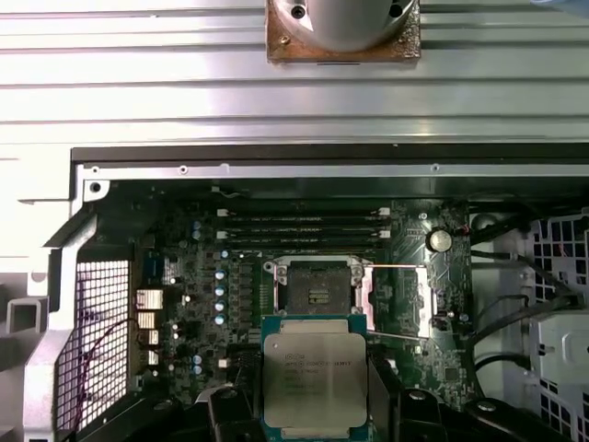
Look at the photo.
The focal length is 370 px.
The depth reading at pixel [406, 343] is 13.3 inches.
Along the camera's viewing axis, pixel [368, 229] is 13.5 inches out.
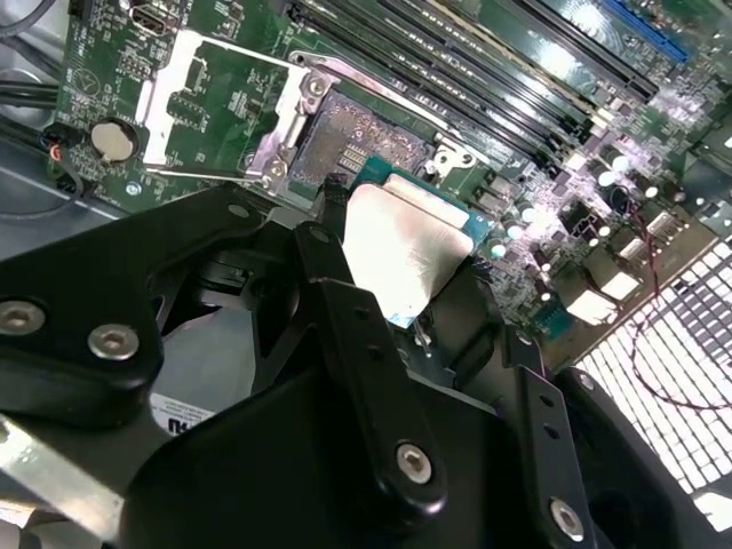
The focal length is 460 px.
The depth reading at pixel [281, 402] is 2.7 inches.
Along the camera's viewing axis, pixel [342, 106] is 8.4 inches out.
